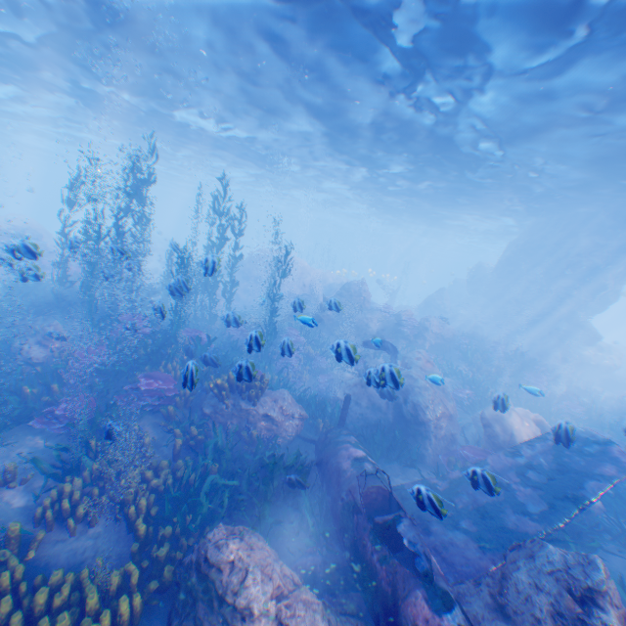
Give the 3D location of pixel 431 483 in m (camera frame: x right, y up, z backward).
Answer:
(3.03, -4.36, -7.99)

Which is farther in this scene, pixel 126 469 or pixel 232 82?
pixel 232 82

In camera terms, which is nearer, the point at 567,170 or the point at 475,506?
the point at 475,506

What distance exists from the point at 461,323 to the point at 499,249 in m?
33.9

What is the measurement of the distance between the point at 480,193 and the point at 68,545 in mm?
28335

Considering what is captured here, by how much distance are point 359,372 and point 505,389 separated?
26.8 feet

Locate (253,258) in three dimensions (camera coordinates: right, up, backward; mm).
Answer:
(-5577, 5116, -29500)

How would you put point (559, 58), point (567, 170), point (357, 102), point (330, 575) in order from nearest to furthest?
point (330, 575) < point (559, 58) < point (357, 102) < point (567, 170)

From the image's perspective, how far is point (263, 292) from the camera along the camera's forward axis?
28547mm

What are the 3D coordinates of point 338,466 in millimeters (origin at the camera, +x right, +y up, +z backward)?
(604, -3567, -7293)

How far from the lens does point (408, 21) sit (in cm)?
899

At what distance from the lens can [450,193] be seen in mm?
25484

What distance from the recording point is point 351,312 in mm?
20922

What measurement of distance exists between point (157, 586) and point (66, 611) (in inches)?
47.6

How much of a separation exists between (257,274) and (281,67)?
1793cm

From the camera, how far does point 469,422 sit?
13398 millimetres

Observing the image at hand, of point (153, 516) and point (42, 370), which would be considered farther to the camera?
point (42, 370)

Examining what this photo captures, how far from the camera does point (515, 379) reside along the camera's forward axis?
18.0 meters

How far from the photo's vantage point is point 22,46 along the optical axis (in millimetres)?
15172

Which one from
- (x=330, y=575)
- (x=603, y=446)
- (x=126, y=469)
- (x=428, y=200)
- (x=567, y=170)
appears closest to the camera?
(x=330, y=575)

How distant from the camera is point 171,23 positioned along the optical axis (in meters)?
11.2

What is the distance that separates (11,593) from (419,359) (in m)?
13.9

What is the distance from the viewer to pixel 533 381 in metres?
18.1
